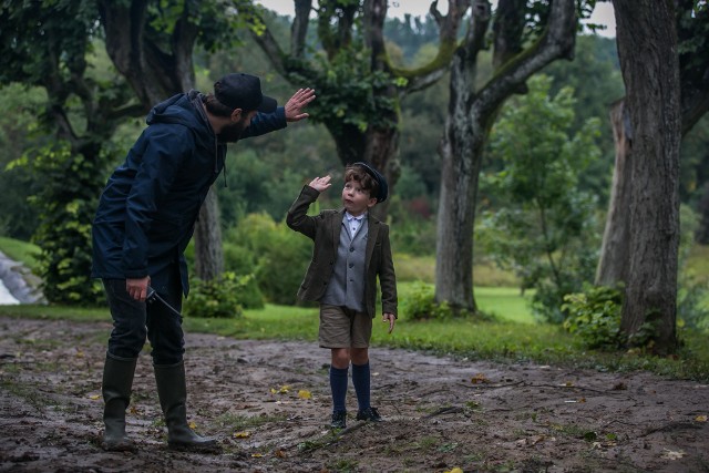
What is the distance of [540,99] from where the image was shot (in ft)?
73.5

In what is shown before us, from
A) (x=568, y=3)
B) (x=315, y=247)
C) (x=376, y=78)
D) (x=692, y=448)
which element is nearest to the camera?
(x=692, y=448)

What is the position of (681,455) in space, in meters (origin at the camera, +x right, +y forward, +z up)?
(1.84, 5.80, -1.23)

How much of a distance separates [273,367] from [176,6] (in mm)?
8974

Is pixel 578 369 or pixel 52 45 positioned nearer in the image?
pixel 578 369

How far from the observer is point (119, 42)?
1928cm

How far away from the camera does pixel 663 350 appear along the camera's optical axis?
441 inches

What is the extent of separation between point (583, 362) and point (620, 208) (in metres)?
5.40

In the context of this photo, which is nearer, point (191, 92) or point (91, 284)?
point (191, 92)

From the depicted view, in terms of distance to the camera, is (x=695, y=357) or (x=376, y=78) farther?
(x=376, y=78)

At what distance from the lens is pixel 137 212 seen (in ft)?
19.2

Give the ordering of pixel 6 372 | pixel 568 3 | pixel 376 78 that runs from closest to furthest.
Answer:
pixel 6 372 < pixel 568 3 < pixel 376 78

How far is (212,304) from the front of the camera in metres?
19.5

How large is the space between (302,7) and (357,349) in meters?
14.5

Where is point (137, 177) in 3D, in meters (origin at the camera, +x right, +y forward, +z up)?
(-1.24, 5.93, 0.34)

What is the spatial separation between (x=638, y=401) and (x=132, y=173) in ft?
13.5

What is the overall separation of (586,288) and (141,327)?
10.4m

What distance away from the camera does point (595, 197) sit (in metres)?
23.1

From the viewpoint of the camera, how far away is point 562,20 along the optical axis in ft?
52.6

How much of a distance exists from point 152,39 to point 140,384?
11.5m

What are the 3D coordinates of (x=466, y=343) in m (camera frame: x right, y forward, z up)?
(1.39, 12.80, -1.33)

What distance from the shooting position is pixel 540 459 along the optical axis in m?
5.80

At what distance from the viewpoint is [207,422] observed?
797 cm
